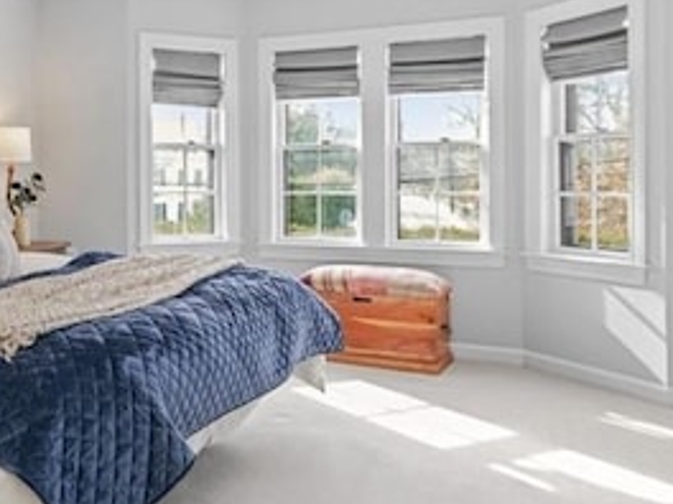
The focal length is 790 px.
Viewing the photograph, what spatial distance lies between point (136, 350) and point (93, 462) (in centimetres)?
36

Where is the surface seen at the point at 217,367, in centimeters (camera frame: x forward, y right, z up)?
(265, -40, -38)

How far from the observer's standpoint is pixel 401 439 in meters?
3.88

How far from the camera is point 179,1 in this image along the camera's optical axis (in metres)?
5.39

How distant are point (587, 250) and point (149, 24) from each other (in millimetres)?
3141

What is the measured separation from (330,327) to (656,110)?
86.2 inches

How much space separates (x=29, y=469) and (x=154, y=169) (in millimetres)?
3795

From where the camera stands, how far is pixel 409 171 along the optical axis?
5717mm

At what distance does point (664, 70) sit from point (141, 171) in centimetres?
314

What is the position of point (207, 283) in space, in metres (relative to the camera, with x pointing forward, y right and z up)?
(3.16, -0.52, -0.13)

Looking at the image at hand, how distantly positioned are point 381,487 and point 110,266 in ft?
4.71

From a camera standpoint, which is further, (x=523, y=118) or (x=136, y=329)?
(x=523, y=118)

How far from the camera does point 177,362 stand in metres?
2.40

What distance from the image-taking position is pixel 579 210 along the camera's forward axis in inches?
206

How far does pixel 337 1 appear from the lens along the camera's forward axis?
18.3 ft

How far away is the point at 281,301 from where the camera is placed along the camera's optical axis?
3373 mm

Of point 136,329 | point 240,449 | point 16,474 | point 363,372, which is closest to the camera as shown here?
point 16,474

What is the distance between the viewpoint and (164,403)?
2243 millimetres

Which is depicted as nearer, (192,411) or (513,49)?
(192,411)

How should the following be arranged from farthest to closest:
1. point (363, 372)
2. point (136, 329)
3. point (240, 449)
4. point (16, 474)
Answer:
point (363, 372) > point (240, 449) > point (136, 329) > point (16, 474)

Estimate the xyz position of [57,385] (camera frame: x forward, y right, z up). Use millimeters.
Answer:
(1975, -718, -350)

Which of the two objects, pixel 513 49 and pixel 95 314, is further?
pixel 513 49

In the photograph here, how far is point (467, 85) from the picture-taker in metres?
5.49
